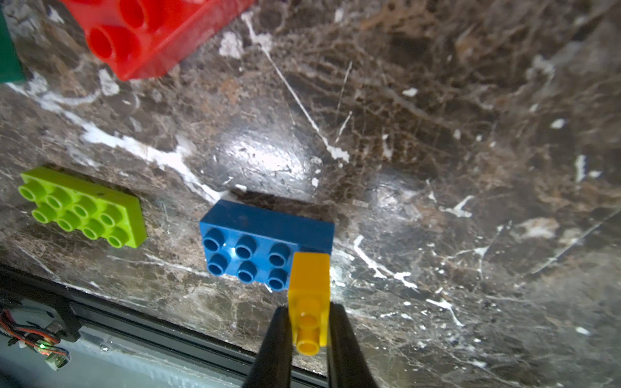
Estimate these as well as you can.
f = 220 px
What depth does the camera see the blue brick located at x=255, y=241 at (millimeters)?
102 mm
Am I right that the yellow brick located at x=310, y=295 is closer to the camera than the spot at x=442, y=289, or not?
yep
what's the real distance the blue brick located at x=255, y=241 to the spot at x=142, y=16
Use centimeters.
8.3 cm
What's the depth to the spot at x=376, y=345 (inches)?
6.3 in
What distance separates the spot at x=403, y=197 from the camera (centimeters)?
9.9 cm
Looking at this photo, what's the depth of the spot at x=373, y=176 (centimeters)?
9.7 cm
